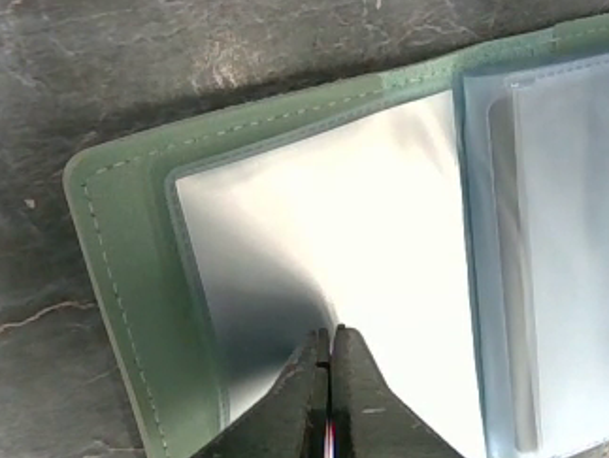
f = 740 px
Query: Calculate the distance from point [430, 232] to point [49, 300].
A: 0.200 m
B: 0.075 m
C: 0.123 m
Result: B
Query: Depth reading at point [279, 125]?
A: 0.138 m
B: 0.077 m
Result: A
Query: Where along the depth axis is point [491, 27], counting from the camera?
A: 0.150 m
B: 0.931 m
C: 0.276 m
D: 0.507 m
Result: A
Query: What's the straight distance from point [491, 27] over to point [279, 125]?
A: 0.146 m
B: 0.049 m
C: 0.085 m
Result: B
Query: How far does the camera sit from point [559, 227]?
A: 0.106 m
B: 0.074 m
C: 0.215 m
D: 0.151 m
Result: D
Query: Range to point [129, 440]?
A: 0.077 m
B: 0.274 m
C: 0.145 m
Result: C
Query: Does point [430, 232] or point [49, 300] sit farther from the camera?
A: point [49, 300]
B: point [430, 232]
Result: B
